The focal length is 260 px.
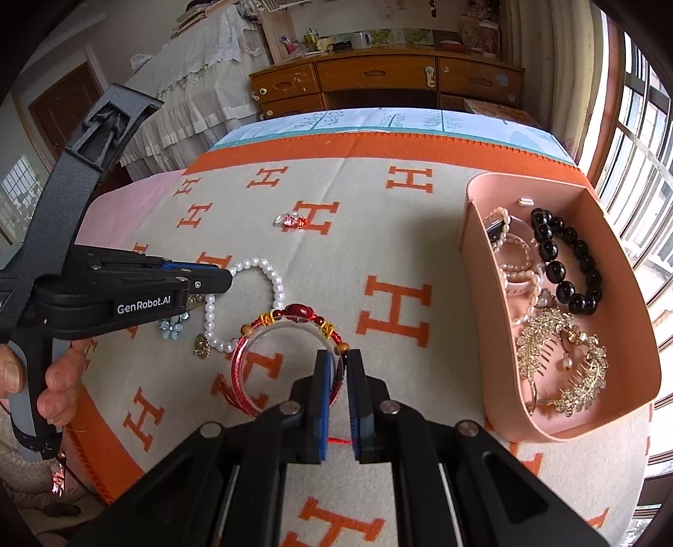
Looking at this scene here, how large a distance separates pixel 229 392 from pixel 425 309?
0.142m

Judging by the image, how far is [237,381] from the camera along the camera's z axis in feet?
0.409

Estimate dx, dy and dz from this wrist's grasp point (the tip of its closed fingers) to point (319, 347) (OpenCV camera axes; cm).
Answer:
(-1.3, 0.0, 3.1)

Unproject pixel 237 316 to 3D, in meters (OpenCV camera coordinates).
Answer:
(-0.076, 0.020, 0.187)

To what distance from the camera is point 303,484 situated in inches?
4.54

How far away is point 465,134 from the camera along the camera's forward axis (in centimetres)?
28.2

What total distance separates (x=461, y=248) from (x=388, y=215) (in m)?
0.070

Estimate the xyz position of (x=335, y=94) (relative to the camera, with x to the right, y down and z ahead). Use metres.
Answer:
(-0.007, -0.877, 0.909)

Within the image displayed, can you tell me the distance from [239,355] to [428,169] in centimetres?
25.0

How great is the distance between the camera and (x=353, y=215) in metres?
0.221

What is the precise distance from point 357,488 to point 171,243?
0.314 m

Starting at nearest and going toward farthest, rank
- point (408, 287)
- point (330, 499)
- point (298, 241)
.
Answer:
1. point (330, 499)
2. point (408, 287)
3. point (298, 241)

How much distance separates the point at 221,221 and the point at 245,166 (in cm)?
12.6

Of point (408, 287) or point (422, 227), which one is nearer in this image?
point (408, 287)

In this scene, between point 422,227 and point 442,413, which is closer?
point 442,413

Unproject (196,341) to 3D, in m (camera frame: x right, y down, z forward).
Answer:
(-0.112, 0.041, 0.181)

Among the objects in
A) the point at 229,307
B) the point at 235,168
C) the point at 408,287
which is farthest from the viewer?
the point at 235,168

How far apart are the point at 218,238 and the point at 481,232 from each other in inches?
9.40

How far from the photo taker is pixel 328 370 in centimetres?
10.1

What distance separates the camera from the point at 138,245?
292 millimetres

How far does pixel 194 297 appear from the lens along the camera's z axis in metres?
0.200

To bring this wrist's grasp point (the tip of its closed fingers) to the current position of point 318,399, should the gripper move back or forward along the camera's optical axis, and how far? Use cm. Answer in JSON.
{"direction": "back", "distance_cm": 4.9}

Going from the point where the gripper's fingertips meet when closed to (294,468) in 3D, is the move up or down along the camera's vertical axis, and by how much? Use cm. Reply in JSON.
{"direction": "down", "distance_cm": 6.7}

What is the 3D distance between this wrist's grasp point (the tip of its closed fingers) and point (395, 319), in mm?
51

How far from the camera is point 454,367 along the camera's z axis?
5.37 inches

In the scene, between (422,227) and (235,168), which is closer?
(422,227)

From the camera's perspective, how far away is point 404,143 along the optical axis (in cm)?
28.2
